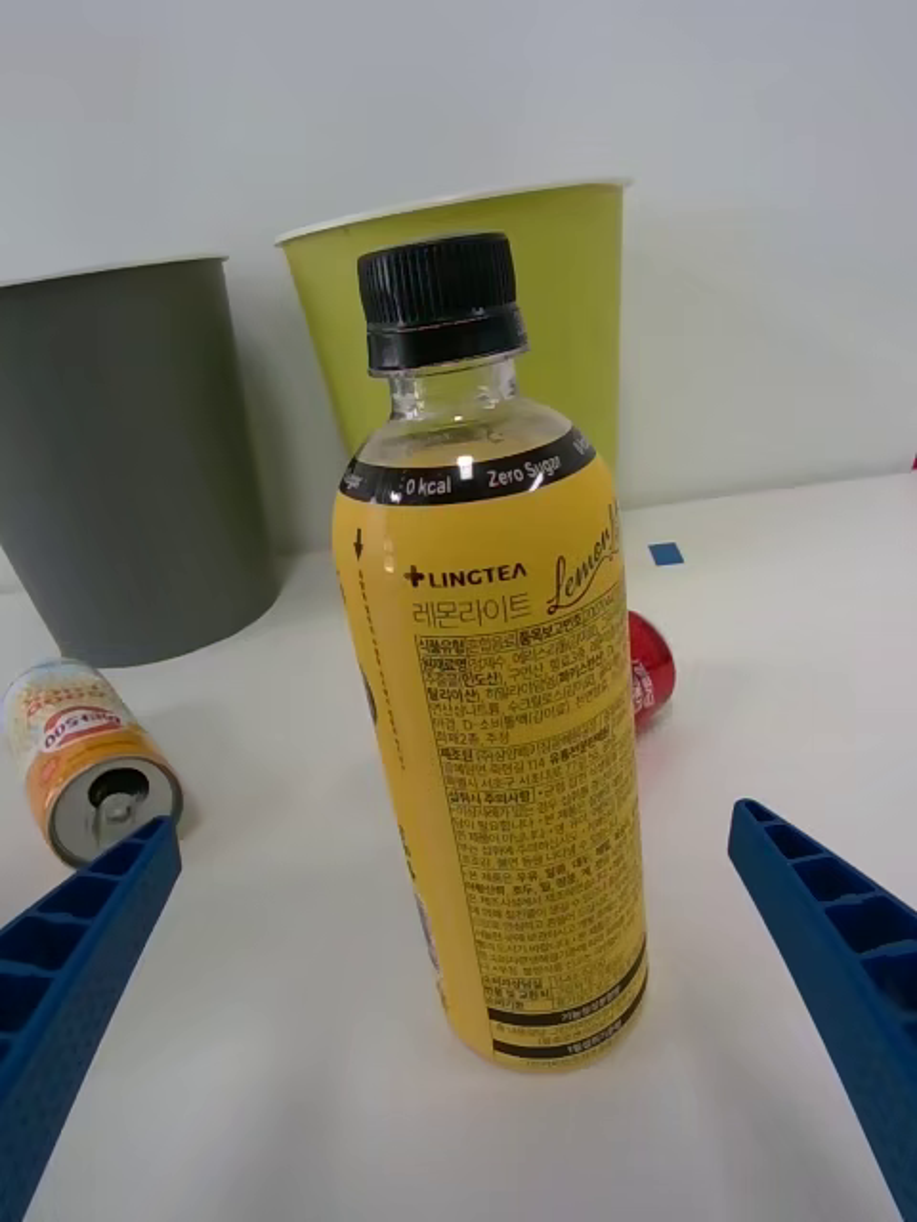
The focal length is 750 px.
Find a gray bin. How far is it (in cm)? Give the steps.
Position in the image: (128, 489)
Edge pixels: (88, 273), (155, 658)
Span in pixels = sqrt((155 - 88)^2 + (658 - 273)^2) = 391 px
Real span: about 22.8 cm
Depth = focal length * real span / span in pixels = 750 * 22.8 / 391 = 43.7 cm
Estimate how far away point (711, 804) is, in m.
0.292
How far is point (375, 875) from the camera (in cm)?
28.5
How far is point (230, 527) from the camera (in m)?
0.487
